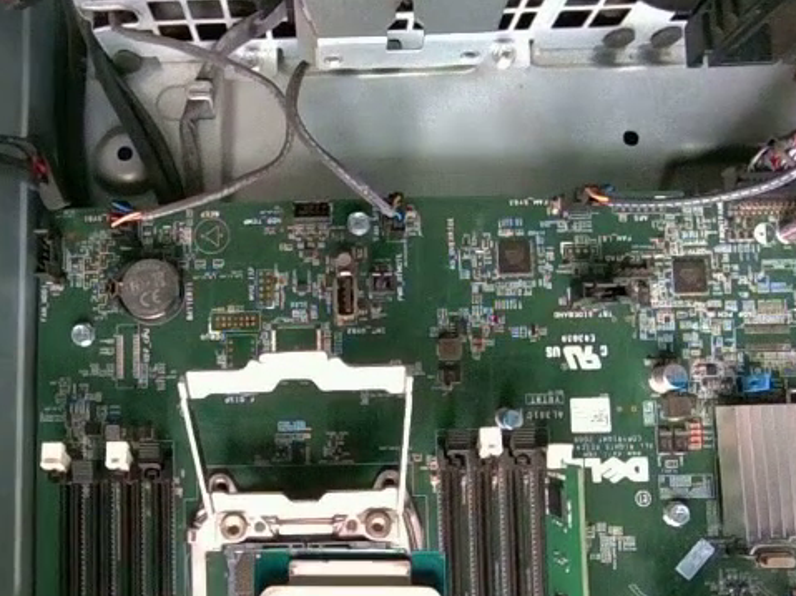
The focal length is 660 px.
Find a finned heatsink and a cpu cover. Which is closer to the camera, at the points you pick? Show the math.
Finned heatsink: at (780, 464), depth ≈ 20.2 cm
Cpu cover: at (298, 366), depth ≈ 16.7 cm
Depths: 16.7 < 20.2
Closer to the camera: cpu cover
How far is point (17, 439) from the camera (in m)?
0.214
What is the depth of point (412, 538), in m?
0.212
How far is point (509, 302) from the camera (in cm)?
22.0
